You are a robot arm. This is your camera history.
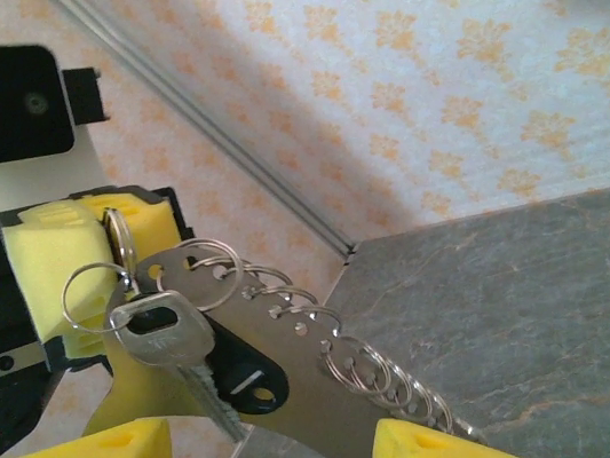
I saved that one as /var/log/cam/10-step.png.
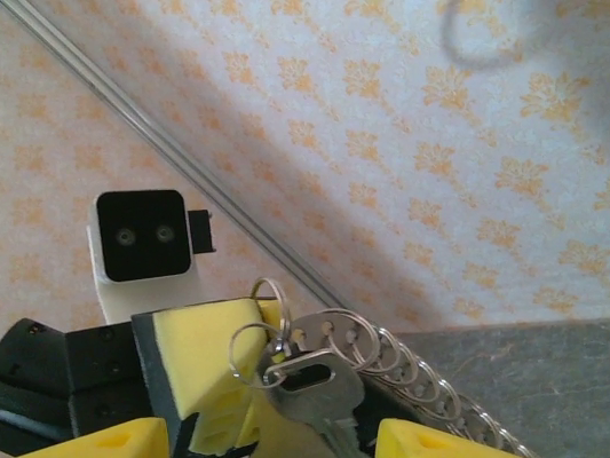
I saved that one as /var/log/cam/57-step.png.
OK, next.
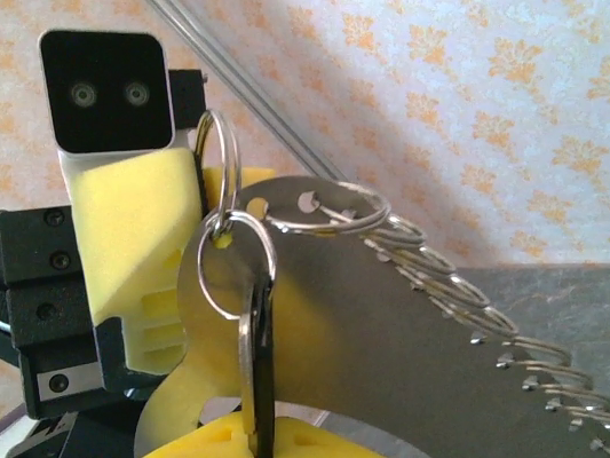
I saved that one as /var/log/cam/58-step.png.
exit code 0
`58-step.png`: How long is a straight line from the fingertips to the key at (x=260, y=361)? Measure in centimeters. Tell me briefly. It's 2.6 cm.
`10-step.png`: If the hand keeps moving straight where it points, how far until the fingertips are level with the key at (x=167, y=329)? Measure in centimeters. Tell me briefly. 2.8 cm or so.
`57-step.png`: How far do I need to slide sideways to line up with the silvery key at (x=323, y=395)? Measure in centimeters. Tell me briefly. About 1.4 cm to the right.
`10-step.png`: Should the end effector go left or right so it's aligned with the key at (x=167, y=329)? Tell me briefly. left
